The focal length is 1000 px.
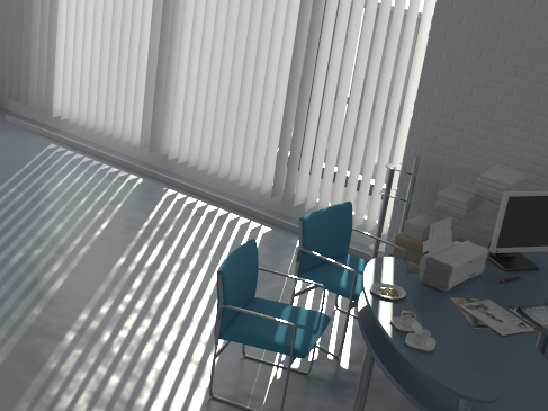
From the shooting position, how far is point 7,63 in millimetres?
8737

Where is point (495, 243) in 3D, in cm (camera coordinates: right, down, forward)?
(112, 20, 515)

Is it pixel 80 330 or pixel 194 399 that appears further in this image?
pixel 80 330

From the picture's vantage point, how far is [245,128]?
7.61m

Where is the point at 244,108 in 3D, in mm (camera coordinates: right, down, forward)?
(-222, -721, 7513)

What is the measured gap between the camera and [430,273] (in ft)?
16.0

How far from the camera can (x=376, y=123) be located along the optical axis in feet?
22.6

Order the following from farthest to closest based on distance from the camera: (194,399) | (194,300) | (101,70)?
(101,70), (194,300), (194,399)

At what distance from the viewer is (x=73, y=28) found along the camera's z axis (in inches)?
327

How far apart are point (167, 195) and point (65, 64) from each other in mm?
1596

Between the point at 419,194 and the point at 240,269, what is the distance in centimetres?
176

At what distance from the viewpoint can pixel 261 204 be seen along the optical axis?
25.3 ft

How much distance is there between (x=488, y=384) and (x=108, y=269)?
3.14m

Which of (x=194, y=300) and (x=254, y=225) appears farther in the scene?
(x=254, y=225)

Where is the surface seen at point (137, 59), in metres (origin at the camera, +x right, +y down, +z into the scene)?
(-1.07, -1.15, 7.87)

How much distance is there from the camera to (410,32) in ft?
21.8

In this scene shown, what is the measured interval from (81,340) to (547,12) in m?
3.29

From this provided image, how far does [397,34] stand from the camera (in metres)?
6.73

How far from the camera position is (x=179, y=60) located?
7.66 m

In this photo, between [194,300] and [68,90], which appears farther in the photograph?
[68,90]

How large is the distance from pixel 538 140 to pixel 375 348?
250 centimetres

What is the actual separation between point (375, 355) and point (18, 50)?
18.3 feet

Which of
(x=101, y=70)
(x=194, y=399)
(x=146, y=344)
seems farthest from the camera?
(x=101, y=70)
